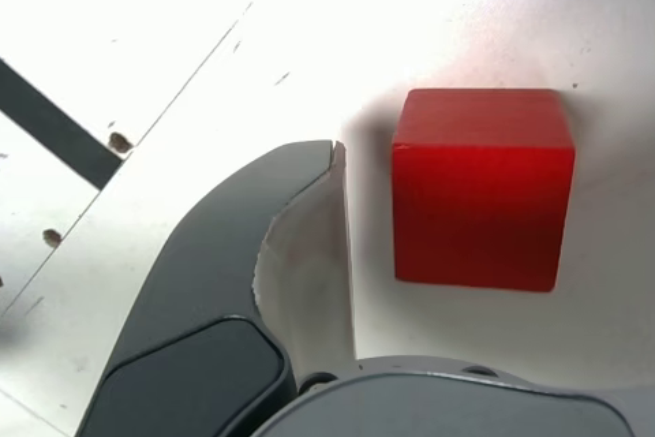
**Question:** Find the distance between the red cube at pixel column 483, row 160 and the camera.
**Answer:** Around 11.8 centimetres.

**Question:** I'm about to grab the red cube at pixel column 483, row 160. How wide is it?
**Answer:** That'd be about 3.9 centimetres.

